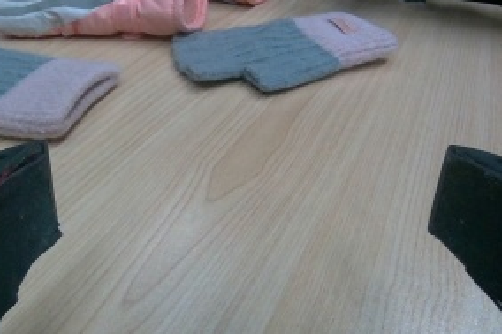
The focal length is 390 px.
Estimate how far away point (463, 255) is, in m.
0.083
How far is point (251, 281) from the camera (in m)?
0.145
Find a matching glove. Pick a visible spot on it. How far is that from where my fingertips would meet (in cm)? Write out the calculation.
Where the fingertips would meet: pixel (239, 168), depth ~ 11.4 cm
Matching glove: pixel (285, 52), depth ~ 28.1 cm
Forward = object depth - fingertip depth = 28.1 - 11.4 = 16.7 cm
Right of the fingertips ~ 4.8 cm
Down from the fingertips ~ -7.5 cm
Distance = sqrt(forward**2 + right**2 + down**2) = sqrt(16.7**2 + 4.8**2 + (-7.5)**2) = 18.9 cm
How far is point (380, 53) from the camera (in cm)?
27.7
